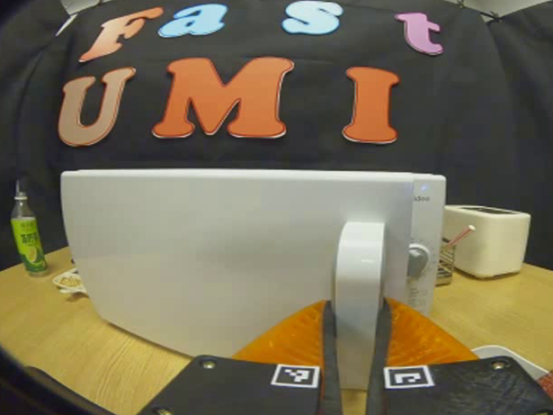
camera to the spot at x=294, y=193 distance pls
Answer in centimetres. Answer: 15.1 centimetres
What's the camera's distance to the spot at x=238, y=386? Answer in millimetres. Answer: 69 millimetres
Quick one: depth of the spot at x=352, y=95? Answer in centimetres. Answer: 68.9 centimetres
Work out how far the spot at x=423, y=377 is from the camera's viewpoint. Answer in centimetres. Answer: 6.1 centimetres
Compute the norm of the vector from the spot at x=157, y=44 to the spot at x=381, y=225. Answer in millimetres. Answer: 959 millimetres
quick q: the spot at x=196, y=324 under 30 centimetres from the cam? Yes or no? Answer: Yes
